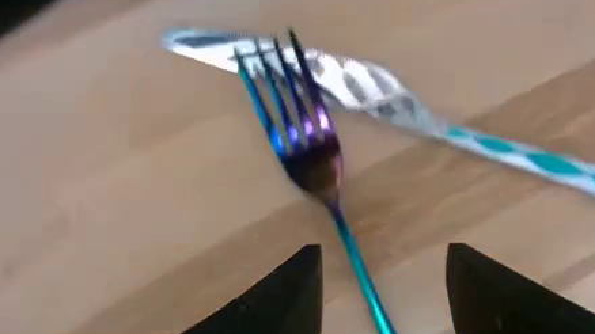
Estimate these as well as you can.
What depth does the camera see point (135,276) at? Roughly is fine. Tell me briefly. From where the picture was taken, point (135,276) is about 18 cm away.
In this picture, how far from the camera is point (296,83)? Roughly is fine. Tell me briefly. The camera is separated from point (296,83) by 17 cm.
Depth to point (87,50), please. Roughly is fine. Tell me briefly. Looking through the camera, point (87,50) is about 16 cm away.
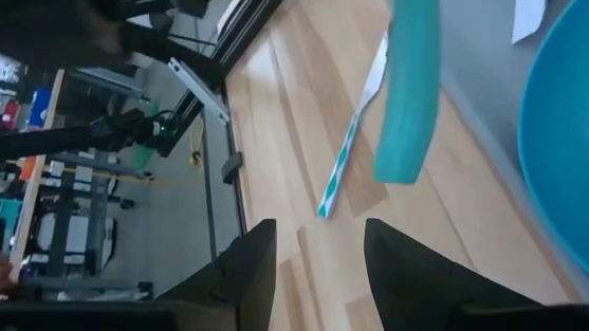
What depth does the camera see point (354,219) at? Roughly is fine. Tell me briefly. From where the picture was taken, point (354,219) is about 36 cm away.
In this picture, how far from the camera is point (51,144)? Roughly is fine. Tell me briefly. The camera is separated from point (51,144) by 74 cm.
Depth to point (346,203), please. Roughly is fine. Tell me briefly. Looking through the camera, point (346,203) is about 37 cm away.
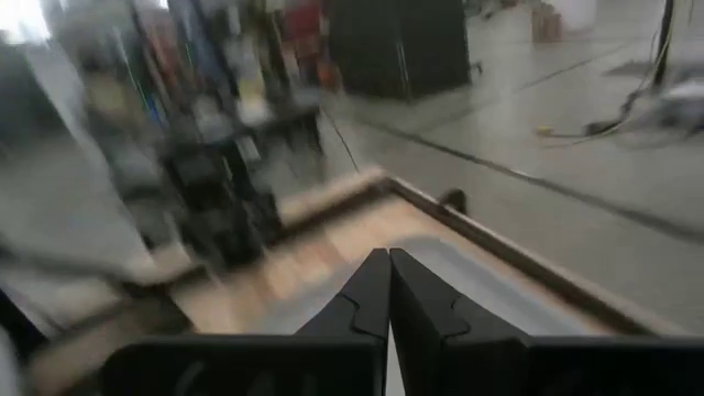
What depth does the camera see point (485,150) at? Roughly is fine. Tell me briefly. From where the picture was taken, point (485,150) is about 263 cm away.
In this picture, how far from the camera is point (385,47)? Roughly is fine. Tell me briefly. The camera is separated from point (385,47) by 405 cm.
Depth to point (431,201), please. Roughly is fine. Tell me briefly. Looking through the camera, point (431,201) is about 71 cm away.
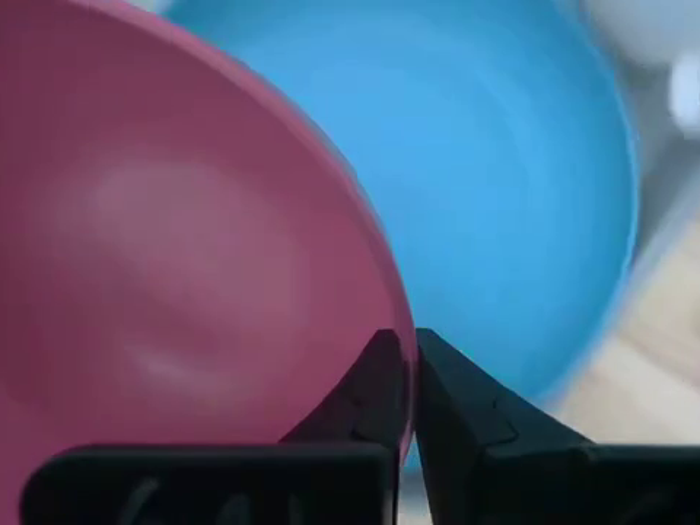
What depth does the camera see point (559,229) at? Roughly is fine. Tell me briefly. From where the picture was taken, point (559,229) is about 23 cm away.
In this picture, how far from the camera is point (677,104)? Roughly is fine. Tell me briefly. The camera is separated from point (677,104) by 21 cm.
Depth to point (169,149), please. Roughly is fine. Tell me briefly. Looking through the camera, point (169,149) is about 12 cm away.
